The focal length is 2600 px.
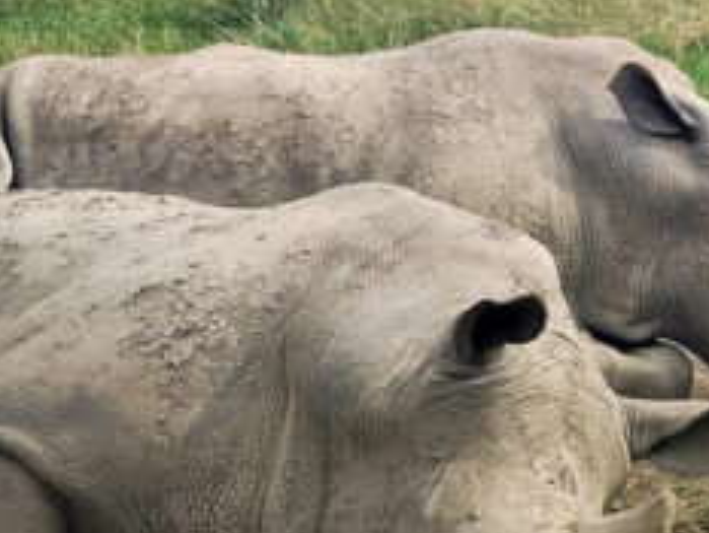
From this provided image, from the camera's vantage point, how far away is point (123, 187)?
24.9ft

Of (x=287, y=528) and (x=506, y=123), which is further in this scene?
(x=506, y=123)

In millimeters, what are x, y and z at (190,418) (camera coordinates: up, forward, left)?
(-288, 4933, 311)

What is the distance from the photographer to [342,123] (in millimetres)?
7585

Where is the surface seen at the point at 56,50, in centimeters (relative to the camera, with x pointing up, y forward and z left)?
(102, 1234, 141)

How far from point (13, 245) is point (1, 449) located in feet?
2.19

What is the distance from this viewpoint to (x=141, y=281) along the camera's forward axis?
5.18 m

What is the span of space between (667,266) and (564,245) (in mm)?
329

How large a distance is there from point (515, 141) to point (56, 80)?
1455mm

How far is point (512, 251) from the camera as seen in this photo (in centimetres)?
509

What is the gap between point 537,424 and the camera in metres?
4.63

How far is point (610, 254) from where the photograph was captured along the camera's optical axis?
7625mm

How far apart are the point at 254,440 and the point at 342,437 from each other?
24 cm

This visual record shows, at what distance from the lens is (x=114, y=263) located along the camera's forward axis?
5.30m

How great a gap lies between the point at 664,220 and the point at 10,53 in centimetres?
533

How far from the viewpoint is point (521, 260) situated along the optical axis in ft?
16.6

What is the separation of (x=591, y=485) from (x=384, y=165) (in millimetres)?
2873

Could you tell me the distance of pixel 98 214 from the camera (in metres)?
5.58

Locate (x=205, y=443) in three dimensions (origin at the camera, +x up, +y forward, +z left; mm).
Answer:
(-333, 4908, 281)

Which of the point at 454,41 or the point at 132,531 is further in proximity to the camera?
the point at 454,41

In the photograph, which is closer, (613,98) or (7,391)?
(7,391)
